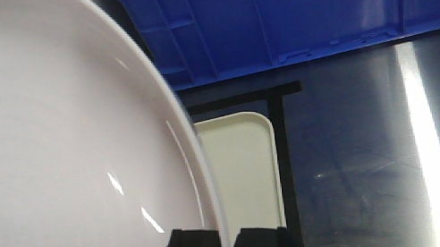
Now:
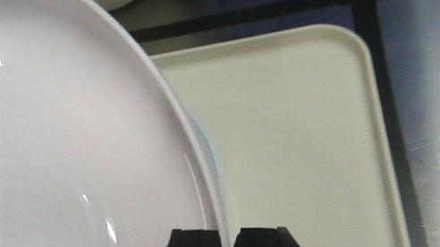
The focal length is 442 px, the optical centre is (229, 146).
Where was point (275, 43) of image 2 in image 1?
[216, 125]
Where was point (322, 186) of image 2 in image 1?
[244, 213]
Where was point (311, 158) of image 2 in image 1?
[237, 196]
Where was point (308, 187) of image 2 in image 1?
[235, 215]
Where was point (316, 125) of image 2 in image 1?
[241, 175]
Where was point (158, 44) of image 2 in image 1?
hidden
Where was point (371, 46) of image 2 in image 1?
[278, 124]
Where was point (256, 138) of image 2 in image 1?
hidden
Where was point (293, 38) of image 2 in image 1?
[228, 121]
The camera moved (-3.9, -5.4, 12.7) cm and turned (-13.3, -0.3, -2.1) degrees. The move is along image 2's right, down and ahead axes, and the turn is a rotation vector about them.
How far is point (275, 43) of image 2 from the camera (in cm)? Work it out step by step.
In image 1: (216, 125)
Lens distortion: small
Corrected for the turn = (216, 125) rotated by (13.3, 0.3, 2.1) degrees = (221, 19)
Parallax in x = 221 - 275 = -54 px
Pixels from centre = 221 - 229 = -8 px
Depth = (focal length * move right - pixels from centre * move ahead) / parallax = (442 * (-3.9) - (-8) * 12.7) / (-54) = (-1723.8 - (-101.6)) / (-54) = -1622.2 / (-54) = 30.0 cm
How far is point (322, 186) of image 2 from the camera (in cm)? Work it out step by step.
In image 1: (244, 213)
Lens distortion: small
Corrected for the turn = (244, 213) rotated by (13.3, 0.3, 2.1) degrees = (246, 110)
Parallax in x = 246 - 322 = -76 px
Pixels from centre = 246 - 229 = 17 px
Depth = (focal length * move right - pixels from centre * move ahead) / parallax = (442 * (-3.9) - 17 * 12.7) / (-76) = (-1723.8 - 215.9) / (-76) = -1939.7 / (-76) = 25.5 cm
